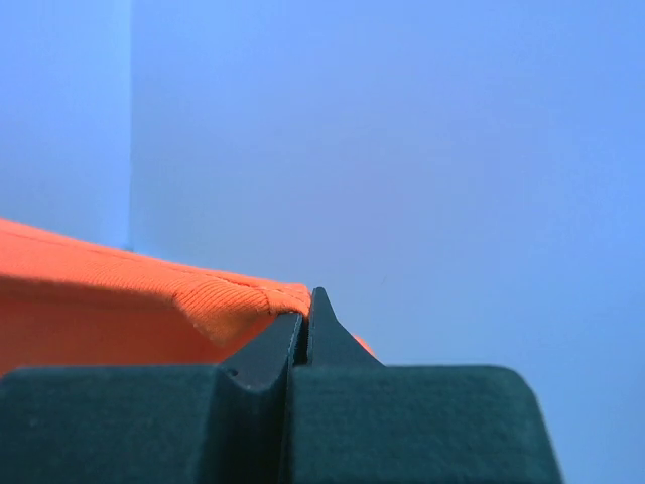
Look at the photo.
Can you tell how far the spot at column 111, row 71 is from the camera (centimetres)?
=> approx. 77.0 centimetres
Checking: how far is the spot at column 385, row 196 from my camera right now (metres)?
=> approx. 0.616 metres
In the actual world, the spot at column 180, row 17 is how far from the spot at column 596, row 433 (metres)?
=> approx. 0.941 metres
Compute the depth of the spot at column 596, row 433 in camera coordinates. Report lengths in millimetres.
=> approx. 567 millimetres
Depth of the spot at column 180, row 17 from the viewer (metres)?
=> approx. 0.697 metres
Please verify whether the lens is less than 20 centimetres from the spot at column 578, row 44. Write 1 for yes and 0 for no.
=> 0
